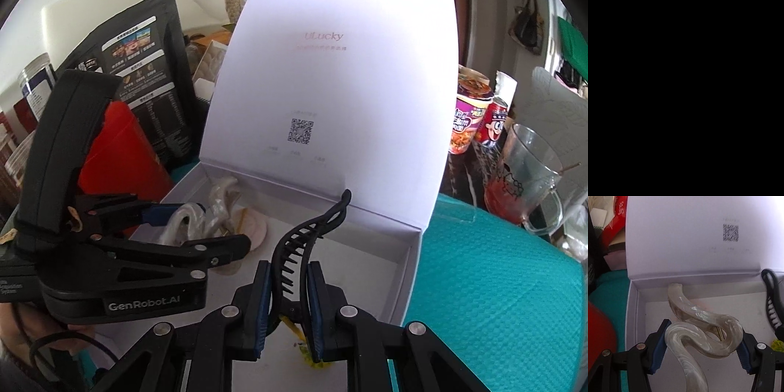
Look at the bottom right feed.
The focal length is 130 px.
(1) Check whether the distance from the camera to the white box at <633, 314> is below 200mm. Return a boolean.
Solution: True
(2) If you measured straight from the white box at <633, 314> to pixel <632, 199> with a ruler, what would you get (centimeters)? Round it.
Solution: 12cm
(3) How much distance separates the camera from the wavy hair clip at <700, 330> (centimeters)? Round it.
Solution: 10cm
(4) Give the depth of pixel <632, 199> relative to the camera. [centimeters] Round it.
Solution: 9cm
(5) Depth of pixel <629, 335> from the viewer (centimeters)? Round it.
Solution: 10cm
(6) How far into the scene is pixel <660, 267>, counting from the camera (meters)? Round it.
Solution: 0.12m
